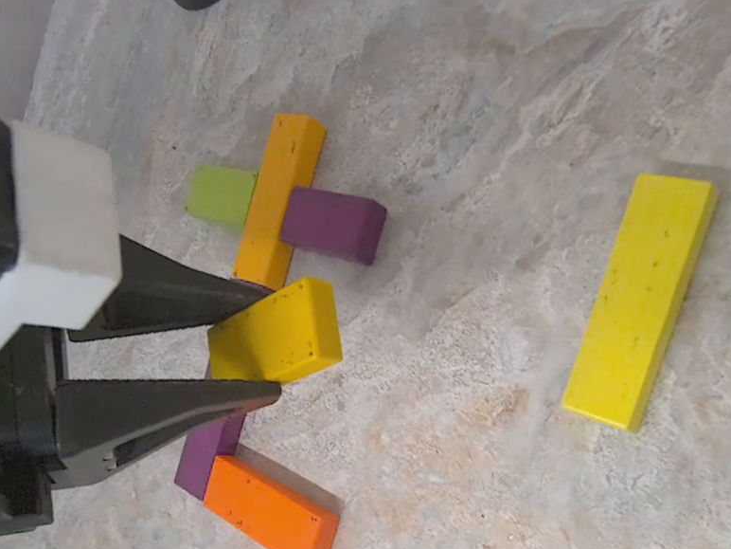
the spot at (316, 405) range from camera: 0.35 m
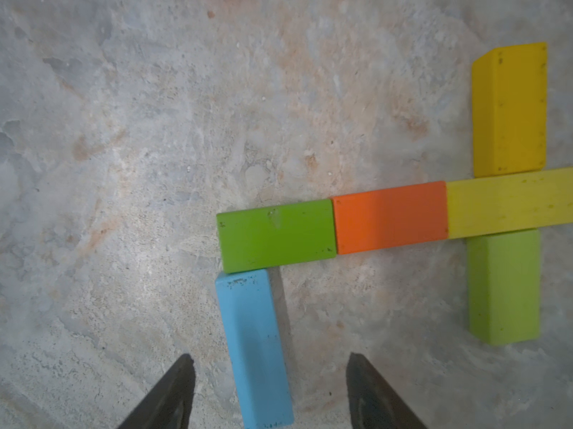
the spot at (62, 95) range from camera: 0.12 m
